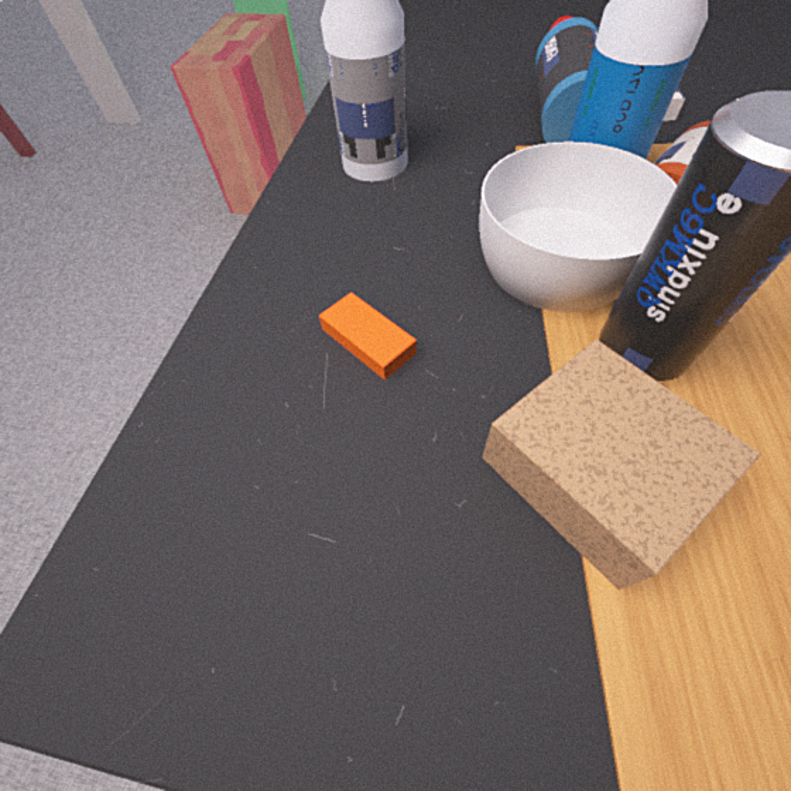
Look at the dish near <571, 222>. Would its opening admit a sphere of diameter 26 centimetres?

No

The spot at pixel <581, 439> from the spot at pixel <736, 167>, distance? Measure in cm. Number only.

12

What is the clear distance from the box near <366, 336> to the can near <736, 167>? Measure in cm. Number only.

11

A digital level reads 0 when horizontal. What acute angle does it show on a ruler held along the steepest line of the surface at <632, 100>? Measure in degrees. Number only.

90

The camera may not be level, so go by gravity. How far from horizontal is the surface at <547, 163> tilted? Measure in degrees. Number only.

87

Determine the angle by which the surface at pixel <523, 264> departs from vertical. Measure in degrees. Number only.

3

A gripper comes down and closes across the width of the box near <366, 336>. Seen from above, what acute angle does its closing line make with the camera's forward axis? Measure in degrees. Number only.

45

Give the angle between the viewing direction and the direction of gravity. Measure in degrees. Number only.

33

